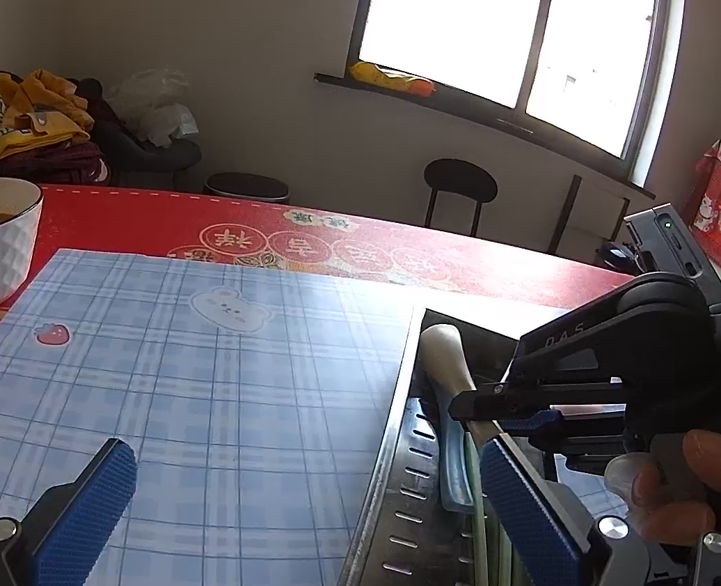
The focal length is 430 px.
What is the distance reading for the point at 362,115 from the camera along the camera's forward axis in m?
1.222

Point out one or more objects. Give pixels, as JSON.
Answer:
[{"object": "tray", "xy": [385, 522]}]

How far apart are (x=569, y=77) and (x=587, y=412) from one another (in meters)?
1.741

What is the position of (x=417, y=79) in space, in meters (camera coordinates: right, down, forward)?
(0.187, -0.645, 1.186)

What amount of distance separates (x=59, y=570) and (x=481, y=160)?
1.499 meters

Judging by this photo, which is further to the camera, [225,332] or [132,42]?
[132,42]

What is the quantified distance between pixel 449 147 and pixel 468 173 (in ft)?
0.376

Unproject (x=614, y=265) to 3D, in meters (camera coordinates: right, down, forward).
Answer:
(0.917, -0.108, 1.347)

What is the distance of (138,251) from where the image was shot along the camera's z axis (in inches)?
14.47

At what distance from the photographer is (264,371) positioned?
0.269 metres

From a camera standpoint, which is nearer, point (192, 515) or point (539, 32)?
point (192, 515)

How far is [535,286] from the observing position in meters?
0.553

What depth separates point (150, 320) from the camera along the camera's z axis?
11.09 inches

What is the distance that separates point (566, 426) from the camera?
7.64 inches

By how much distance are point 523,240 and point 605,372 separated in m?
1.538

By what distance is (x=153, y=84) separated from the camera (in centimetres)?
84.7

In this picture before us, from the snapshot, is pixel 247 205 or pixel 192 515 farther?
pixel 247 205

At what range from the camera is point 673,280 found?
120mm
